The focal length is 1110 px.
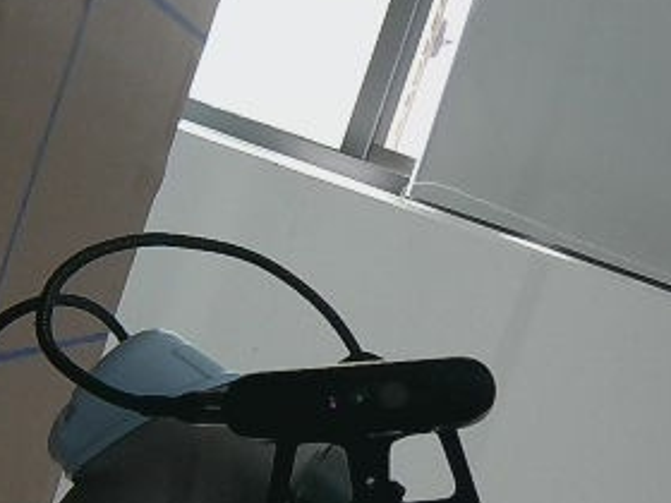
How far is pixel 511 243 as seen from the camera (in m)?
2.526

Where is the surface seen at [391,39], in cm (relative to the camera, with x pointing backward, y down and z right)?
(-285.2, -53.3, 14.5)

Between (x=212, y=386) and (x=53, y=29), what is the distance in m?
0.657

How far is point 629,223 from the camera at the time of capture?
2.608 meters

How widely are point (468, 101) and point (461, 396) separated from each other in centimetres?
233.9

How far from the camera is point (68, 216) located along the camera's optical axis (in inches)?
47.40

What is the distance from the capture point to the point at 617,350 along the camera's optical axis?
248.6cm

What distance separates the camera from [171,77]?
4.559 feet

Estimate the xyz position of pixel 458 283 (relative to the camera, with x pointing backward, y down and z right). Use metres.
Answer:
(-2.539, 0.073, 0.282)

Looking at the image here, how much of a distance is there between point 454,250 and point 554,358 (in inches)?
13.34

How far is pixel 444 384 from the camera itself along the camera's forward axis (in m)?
0.380

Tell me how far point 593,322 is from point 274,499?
7.190ft

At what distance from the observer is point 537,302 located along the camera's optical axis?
251.5 centimetres

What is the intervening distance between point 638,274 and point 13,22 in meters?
1.938

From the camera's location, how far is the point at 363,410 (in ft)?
1.259

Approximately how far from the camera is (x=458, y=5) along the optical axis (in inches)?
111.99

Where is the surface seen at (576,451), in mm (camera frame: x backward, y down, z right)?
(-2489, 459, 550)
